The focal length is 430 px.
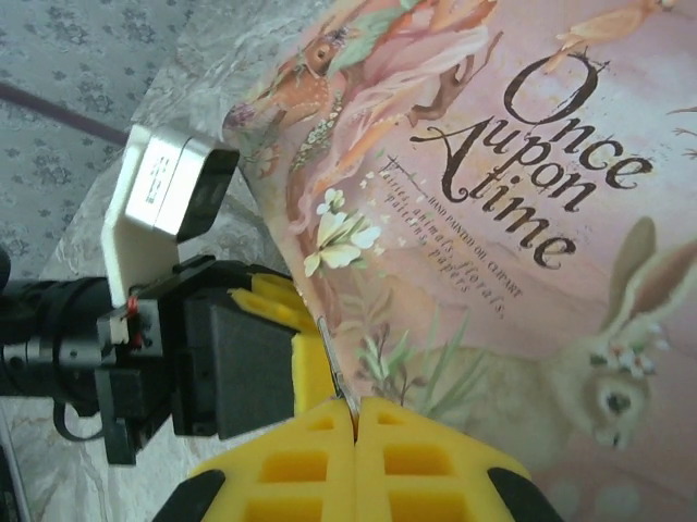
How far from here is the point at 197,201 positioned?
155 millimetres

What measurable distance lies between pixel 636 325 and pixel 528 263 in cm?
3.0

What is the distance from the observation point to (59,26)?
0.510m

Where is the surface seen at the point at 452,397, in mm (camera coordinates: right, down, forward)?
(28, 38, 117)

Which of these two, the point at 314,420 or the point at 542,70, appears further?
the point at 542,70

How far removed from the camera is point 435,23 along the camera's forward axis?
0.170 metres

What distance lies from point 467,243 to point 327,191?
66 millimetres

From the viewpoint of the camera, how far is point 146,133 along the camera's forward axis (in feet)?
0.493

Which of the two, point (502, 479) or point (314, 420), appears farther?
point (314, 420)

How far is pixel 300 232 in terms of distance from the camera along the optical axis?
174mm

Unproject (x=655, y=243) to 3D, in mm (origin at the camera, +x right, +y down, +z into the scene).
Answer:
(74, -4, 102)

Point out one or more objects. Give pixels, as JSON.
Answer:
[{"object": "key", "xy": [335, 364]}]

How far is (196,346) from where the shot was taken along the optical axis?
15.8cm

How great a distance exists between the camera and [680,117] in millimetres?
109

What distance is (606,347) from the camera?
10.1 centimetres

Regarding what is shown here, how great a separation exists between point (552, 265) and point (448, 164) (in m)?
0.050

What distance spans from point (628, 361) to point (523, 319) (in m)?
0.026

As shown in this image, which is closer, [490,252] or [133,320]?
[490,252]
